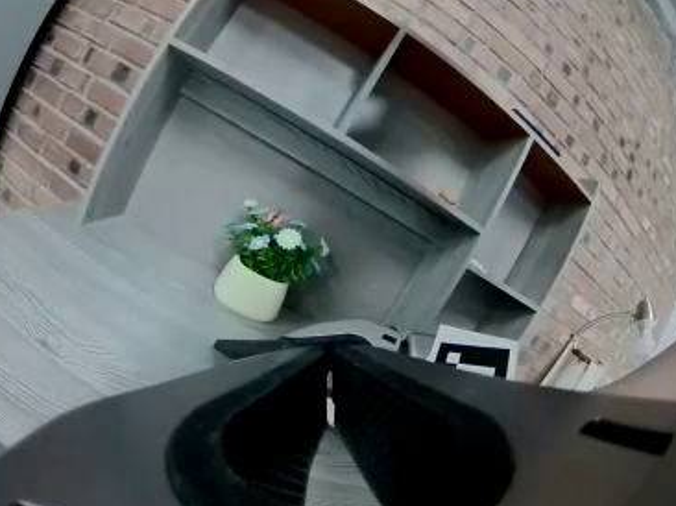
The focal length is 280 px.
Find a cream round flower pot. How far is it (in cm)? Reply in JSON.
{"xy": [244, 292], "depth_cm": 44.4}
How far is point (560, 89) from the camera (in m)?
0.60
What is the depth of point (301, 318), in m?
0.56
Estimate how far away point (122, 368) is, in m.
0.22
